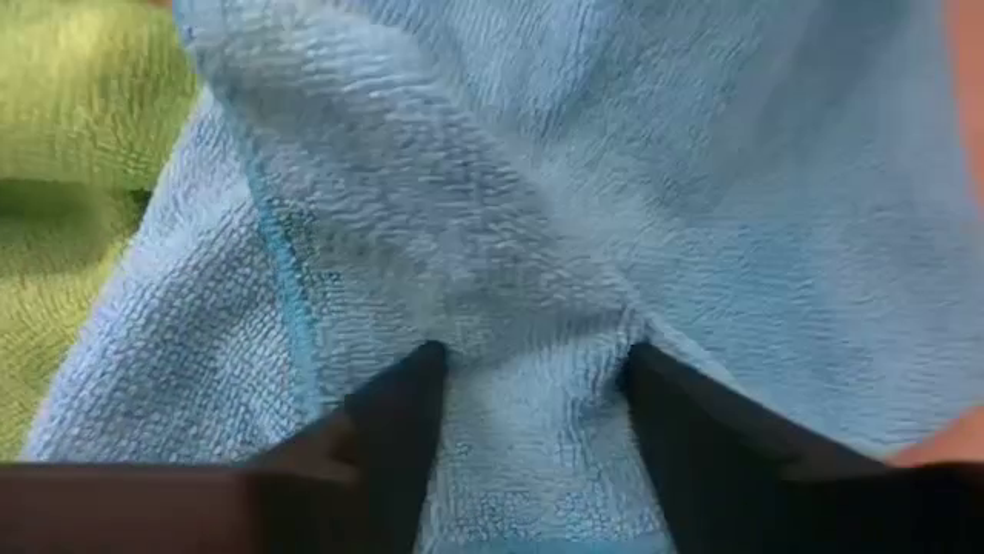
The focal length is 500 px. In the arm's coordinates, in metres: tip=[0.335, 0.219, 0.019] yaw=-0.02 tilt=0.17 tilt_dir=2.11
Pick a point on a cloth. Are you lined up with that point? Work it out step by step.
Cloth: pixel (541, 183)
Where the gripper would land: (541, 367)
Error right in the picture ≈ -0.001 m
Error up in the picture ≈ 0.040 m
Picture right, in the arm's axes = (cos(yaw), sin(yaw)) = (cos(-0.02), sin(-0.02)) = (1.000, -0.020)
Picture up, in the arm's axes = (-sin(yaw), cos(yaw)) = (0.020, 1.000)
Move = error right · picture right + error up · picture up = -0.001 · (1.000, -0.020) + 0.040 · (0.020, 1.000) = (0.000, 0.040) m
Goal = tip + move = (0.335, 0.219) + (0.000, 0.040) = (0.335, 0.259) m
Distance to move = √(0.000² + 0.040²) = 0.040 m
Lined up (within 0.02 m)? 0.040 ≥ 0.02, so no
